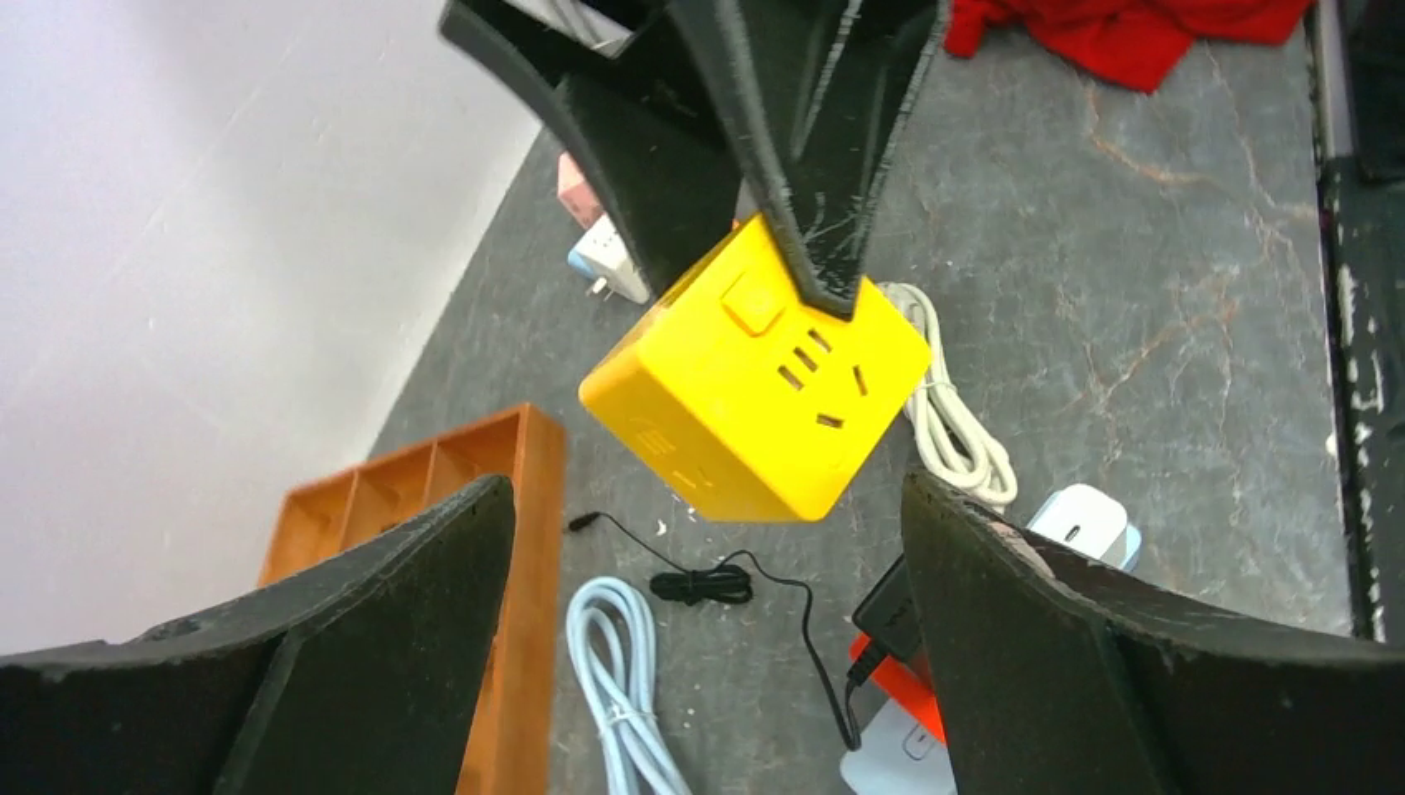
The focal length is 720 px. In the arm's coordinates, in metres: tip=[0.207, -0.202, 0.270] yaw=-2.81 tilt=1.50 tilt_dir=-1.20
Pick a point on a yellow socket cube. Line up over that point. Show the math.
Yellow socket cube: pixel (748, 390)
Spot straight below the gripper: (891, 641)
Offset right in the picture ≈ 0.009 m, ignoring height (the point only appears left of the landing spot because of the viewpoint)
Offset up in the picture ≈ 0.024 m
Picture right, in the arm's axes = (cos(yaw), sin(yaw)) = (cos(-2.81), sin(-2.81)) = (-0.946, -0.326)
Picture up, in the arm's axes = (-sin(yaw), cos(yaw)) = (0.326, -0.946)
Move = offset right · picture right + offset up · picture up = 0.009 · (-0.946, -0.326) + 0.024 · (0.326, -0.946) = (-0.001, -0.026) m
Target = tip + move = (0.207, -0.202) + (-0.001, -0.026) = (0.206, -0.228) m
Length of the move = √((-0.001)² + (-0.026)²) = 0.026 m
Lined up before the move (within 0.02 m)? 0.026 ≥ 0.02, so no
